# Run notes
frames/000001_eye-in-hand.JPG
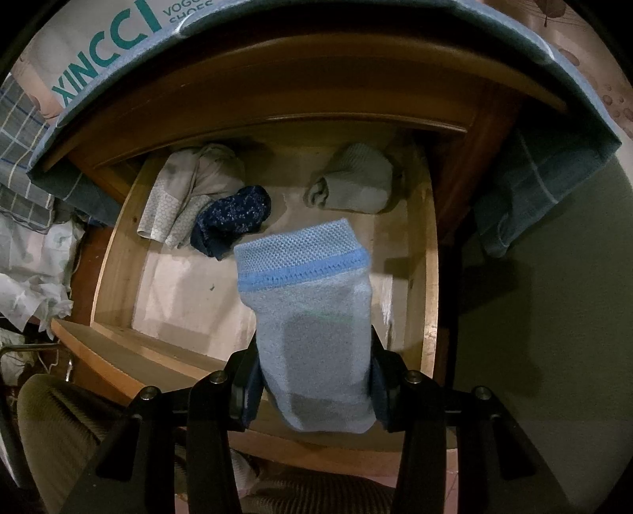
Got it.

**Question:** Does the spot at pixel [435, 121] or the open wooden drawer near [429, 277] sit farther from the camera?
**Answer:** The open wooden drawer near [429, 277]

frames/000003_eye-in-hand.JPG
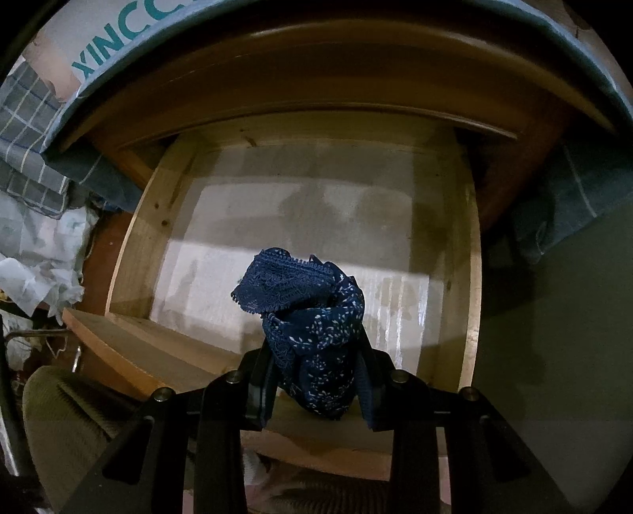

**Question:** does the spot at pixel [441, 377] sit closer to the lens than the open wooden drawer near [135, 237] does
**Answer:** Yes

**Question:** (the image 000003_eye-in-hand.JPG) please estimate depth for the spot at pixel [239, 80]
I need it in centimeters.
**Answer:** 11.6 centimeters

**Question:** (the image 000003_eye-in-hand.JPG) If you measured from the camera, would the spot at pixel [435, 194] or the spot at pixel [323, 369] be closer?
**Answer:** The spot at pixel [323, 369]

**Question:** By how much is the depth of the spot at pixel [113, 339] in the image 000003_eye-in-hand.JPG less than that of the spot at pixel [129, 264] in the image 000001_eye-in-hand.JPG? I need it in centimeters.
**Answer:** 11.1 centimeters

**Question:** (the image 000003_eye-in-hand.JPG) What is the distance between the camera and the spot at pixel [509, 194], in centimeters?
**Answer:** 16.4 centimeters

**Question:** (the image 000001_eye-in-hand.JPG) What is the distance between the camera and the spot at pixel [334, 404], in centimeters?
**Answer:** 9.4 centimeters

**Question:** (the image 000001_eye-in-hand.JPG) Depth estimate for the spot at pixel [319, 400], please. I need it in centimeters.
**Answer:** 9.4 centimeters

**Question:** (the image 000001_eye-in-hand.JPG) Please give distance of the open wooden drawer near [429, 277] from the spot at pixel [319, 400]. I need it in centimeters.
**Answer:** 12.0 centimeters

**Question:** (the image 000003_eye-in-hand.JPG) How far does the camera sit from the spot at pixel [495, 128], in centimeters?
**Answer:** 10.9 centimeters

